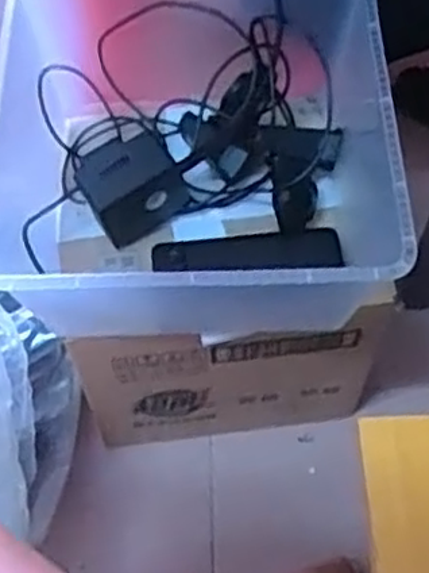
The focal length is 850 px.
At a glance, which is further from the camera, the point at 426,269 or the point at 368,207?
the point at 426,269

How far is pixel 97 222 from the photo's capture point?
2.357ft

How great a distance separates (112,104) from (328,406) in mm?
396

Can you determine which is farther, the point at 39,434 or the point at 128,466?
the point at 128,466

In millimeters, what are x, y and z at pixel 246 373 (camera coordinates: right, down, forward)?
(30, 81, 804)

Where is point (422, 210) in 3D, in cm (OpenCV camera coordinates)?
(23.2, -8.6, 94.0)

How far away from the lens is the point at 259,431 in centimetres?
95.8

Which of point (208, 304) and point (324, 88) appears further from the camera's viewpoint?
point (324, 88)

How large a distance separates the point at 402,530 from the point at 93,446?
0.604m

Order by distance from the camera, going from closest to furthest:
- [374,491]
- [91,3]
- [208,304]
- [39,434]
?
1. [374,491]
2. [208,304]
3. [91,3]
4. [39,434]

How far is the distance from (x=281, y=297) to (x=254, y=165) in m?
0.180

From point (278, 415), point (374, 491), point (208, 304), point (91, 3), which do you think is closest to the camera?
point (374, 491)

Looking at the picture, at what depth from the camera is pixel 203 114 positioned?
740 mm

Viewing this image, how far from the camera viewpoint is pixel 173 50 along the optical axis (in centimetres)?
73.8

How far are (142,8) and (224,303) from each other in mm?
277

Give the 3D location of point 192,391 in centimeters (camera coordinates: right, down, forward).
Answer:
(-2.2, 10.0, 81.9)

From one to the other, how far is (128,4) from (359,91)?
21.5 cm

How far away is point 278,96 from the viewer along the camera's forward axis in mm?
751

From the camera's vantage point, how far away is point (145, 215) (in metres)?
0.713

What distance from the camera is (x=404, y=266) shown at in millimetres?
563

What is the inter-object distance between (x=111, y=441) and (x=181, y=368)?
231mm

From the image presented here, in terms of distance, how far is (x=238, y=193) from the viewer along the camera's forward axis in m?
0.746

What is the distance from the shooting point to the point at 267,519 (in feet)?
3.168
